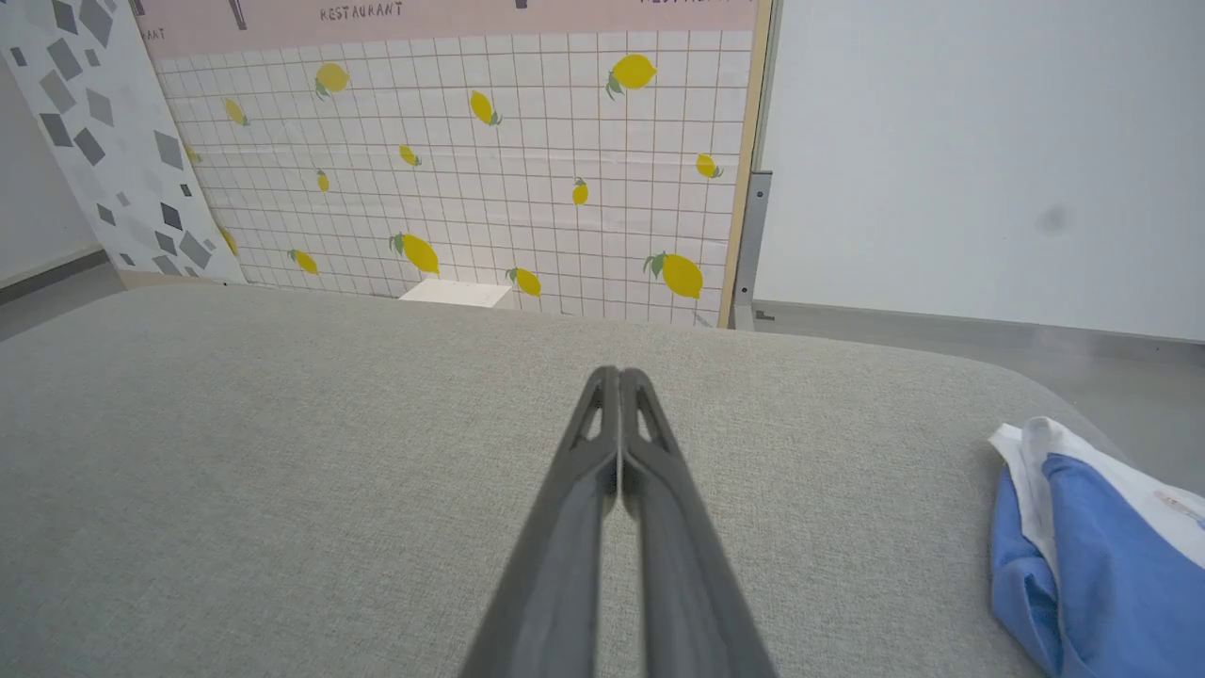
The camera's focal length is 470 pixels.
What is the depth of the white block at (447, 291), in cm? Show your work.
Physical size: about 24.0 cm
Opposite edges: (411, 288), (513, 297)
Size in pixels = sqrt((513 - 411)^2 + (297 - 288)^2) = 102 px
Distance from the camera = focal length * physical size / size in pixels = 470 * 24.0 / 102 = 110.6 cm
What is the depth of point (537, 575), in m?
0.060
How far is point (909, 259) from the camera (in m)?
0.948
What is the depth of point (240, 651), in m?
0.199
